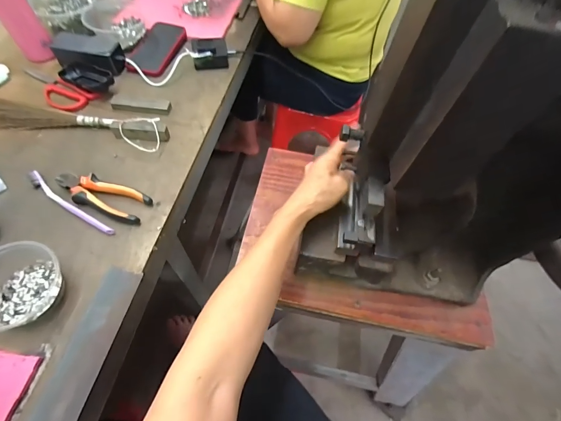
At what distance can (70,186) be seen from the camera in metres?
0.451

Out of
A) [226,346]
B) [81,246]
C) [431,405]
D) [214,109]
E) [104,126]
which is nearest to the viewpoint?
[226,346]

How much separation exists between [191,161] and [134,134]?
0.110m

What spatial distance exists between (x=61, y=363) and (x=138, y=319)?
0.093m

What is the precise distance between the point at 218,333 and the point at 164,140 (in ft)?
1.248

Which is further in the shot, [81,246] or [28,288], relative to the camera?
[81,246]

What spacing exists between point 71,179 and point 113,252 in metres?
0.147

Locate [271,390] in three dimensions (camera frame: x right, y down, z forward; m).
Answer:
(-0.015, 0.284, 0.458)

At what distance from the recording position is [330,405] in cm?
92.9

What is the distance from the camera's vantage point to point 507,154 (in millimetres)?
348

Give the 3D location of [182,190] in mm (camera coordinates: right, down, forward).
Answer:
(-167, -34, 496)

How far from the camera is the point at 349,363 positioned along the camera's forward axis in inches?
39.27

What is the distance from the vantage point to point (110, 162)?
0.498 m

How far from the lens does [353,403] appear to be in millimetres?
930

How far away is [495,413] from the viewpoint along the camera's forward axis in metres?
0.932

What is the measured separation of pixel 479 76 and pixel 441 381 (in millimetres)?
1104

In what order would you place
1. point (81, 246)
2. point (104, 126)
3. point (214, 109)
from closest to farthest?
point (81, 246) → point (104, 126) → point (214, 109)

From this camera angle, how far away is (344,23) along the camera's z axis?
709mm

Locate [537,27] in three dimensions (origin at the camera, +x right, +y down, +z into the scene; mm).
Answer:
(135, -96, 153)

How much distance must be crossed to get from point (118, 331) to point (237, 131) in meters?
0.926

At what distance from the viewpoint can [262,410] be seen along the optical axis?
0.449 metres

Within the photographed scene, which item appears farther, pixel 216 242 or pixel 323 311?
pixel 216 242

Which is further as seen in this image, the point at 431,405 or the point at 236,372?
the point at 431,405
